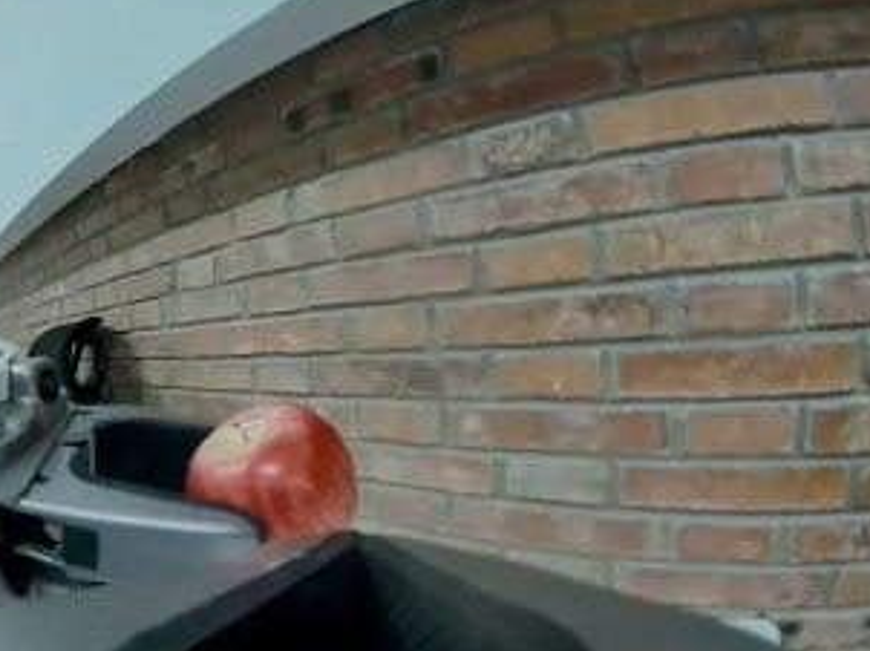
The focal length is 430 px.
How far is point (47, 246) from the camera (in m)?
1.04
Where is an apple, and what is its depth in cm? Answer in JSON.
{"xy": [277, 462], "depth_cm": 18.0}
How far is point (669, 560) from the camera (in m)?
0.37
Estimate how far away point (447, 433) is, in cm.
48.9
